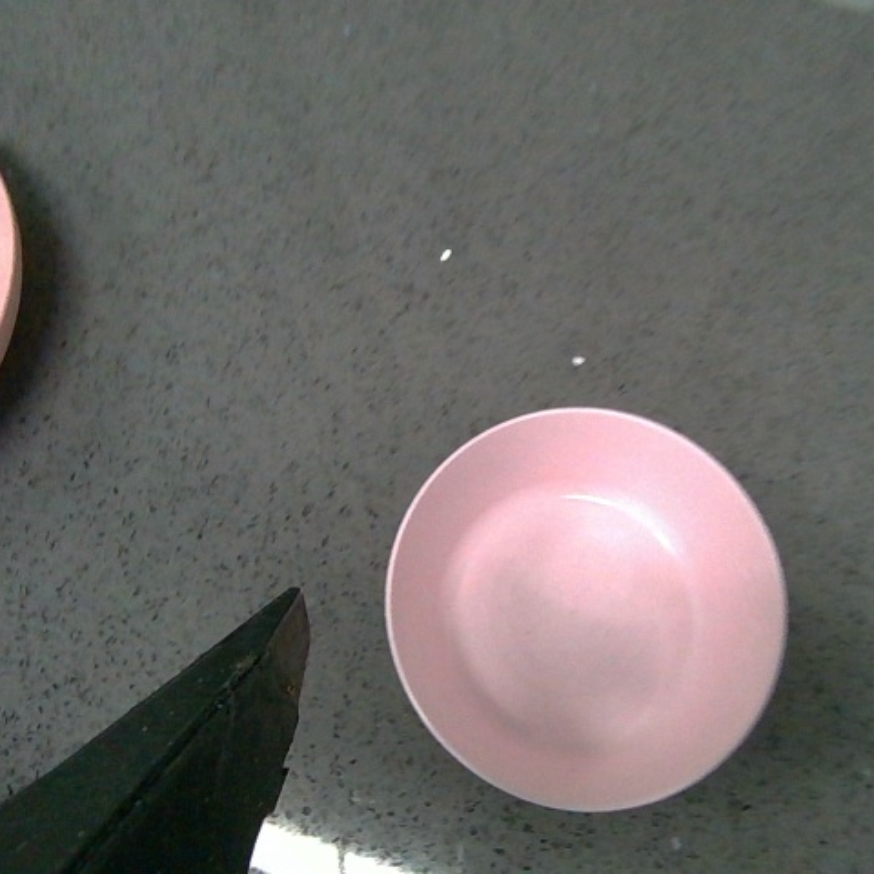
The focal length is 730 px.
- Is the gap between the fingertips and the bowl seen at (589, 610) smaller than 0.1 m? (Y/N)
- N
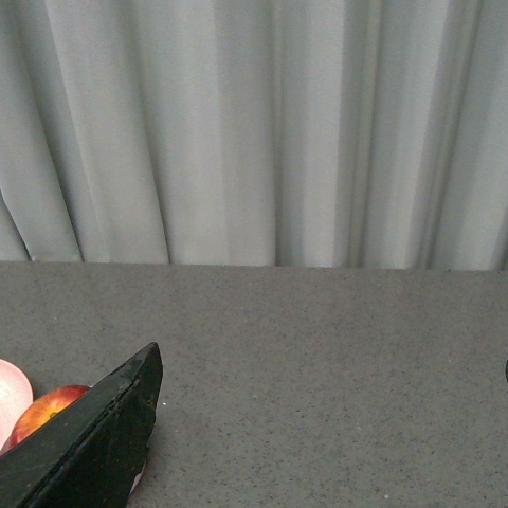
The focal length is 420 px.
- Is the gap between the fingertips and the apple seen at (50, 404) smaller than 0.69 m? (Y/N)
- Y
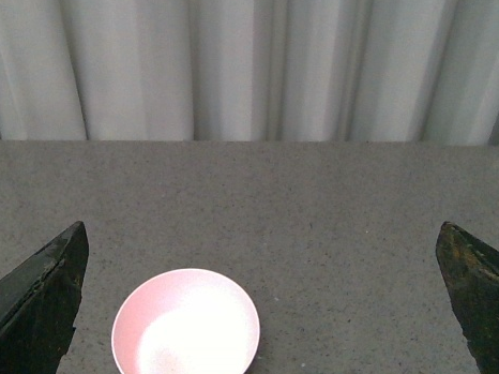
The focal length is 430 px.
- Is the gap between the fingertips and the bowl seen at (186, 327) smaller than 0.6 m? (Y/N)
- Y
